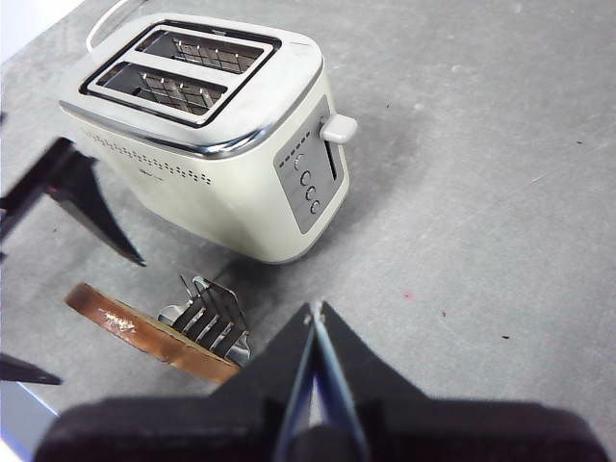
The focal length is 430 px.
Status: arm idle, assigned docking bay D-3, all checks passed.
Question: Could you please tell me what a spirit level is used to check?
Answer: Whether a surface is level

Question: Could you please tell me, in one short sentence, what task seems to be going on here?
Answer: A gripper seems to be getting ready to pick up a slice of bread for toasting.

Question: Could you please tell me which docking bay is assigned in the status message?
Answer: Docking bay D-3

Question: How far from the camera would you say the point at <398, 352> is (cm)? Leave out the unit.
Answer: 38.1

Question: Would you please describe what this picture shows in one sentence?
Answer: A cream toaster stands on a grey surface beside a brown-crusted slice of bread in a metal holder, with dark gripper parts at the edges of the view.

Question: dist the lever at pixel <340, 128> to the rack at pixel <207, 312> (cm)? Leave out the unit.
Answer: 22.3

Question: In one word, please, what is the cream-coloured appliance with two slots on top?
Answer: Toaster

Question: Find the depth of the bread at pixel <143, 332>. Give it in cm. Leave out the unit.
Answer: 28.0

